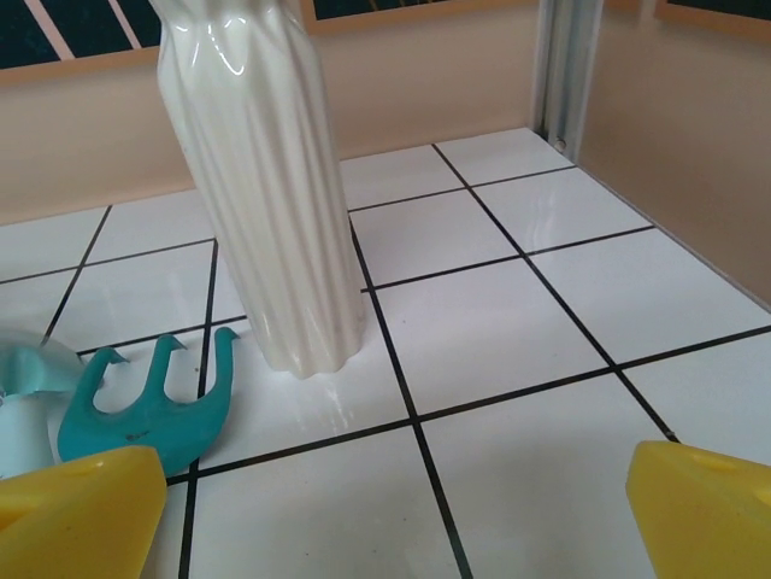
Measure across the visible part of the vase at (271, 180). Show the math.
True size: about 5.4 cm
Endpoints: (201, 193), (339, 168)
Apparent size = sqrt((339 - 201)^2 + (193 - 168)^2) = 140 px
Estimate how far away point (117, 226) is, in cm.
39.0
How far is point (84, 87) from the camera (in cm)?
39.6
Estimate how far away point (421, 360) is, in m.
0.244
